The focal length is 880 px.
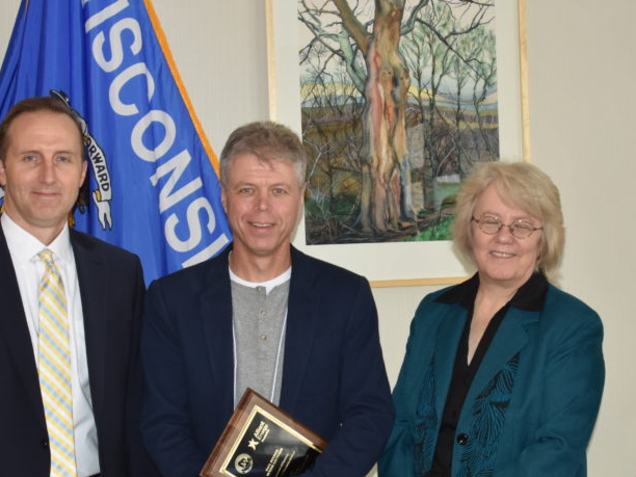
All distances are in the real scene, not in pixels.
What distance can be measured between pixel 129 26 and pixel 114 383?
1447 millimetres

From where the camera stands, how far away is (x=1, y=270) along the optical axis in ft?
6.96

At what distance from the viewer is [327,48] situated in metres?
3.39

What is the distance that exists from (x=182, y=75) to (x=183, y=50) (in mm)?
93

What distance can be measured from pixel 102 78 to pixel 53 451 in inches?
57.7

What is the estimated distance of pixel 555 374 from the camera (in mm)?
2124

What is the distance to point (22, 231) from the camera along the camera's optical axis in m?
2.20

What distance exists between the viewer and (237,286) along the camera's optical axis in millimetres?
2274

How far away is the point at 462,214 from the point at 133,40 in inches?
56.3

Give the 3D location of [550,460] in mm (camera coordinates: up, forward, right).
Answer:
(-527, 2042, 550)

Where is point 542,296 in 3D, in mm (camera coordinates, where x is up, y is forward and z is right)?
(-149, 2230, 577)

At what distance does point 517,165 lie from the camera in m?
2.30

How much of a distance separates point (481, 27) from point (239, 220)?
5.59ft

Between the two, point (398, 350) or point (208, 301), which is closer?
point (208, 301)

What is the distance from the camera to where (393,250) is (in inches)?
134

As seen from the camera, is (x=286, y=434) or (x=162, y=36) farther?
(x=162, y=36)

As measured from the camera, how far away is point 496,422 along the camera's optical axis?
6.93 feet

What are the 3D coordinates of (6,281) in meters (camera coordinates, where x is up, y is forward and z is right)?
(-0.10, 2.12, -0.72)

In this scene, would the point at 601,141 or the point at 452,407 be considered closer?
the point at 452,407

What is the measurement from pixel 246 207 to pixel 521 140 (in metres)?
1.63

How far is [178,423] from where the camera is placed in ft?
7.13
